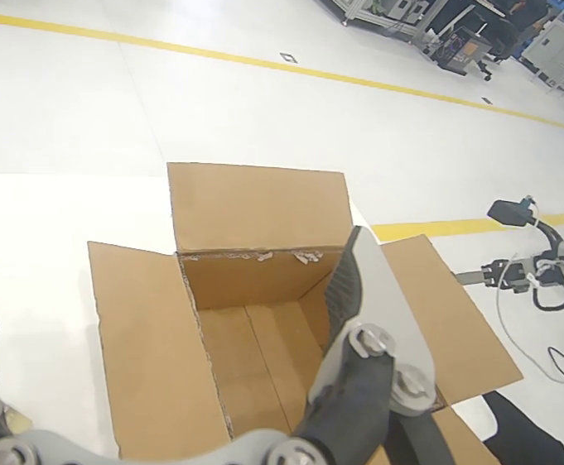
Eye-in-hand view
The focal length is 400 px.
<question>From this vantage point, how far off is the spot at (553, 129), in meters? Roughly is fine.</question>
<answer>5.70</answer>
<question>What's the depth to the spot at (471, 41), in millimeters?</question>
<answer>4998</answer>
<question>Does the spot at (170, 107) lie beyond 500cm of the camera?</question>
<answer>no</answer>
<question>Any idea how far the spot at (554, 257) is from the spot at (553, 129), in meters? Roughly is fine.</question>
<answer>5.91</answer>
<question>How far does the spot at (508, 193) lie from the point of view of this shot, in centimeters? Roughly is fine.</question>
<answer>353</answer>
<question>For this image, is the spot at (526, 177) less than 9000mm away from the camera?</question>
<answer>yes</answer>
